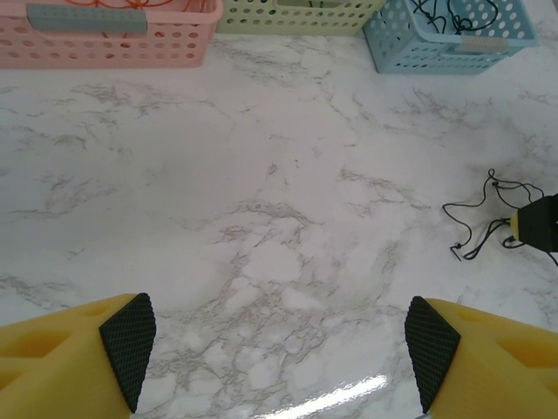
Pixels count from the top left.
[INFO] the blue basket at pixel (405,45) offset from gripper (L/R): Right 13.9 cm
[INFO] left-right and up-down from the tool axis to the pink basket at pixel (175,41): Left 10.0 cm, up 5.5 cm
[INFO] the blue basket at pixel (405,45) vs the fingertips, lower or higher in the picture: Higher
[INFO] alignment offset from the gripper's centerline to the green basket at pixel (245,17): Left 4.3 cm, up 7.5 cm
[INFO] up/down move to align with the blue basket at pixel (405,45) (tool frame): Up 4.7 cm
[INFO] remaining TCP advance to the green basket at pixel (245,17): 35.0 cm
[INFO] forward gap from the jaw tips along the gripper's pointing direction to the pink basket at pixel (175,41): 27.5 cm
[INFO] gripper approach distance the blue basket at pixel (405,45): 36.3 cm
